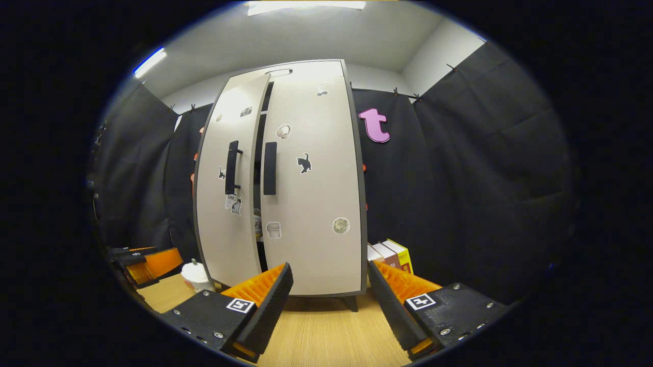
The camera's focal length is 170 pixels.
- Distance from pixel x=362, y=134 to pixel x=407, y=78 (centimetres)? Number only.
= 189.7
- Distance from pixel x=271, y=233 to pixel x=334, y=148 (centimetres)? Number only.
= 30.8
- Distance from pixel x=270, y=105 to pixel x=399, y=236 (centimetres)? Number only.
= 95.6
- Give the depth of pixel x=362, y=134 relative to the camera. I need it in centimetres. Number only.
= 93.6
- Work out which of pixel x=271, y=233 and pixel x=270, y=105 is closer to the camera.
= pixel x=271, y=233
- How far off is pixel x=381, y=73 from whoever took this picture (centimetres)? Number only.
= 171.9
- how far past pixel x=399, y=236 is pixel x=407, y=78, depth-wise
I need it in centimetres. Number only.
= 82.4
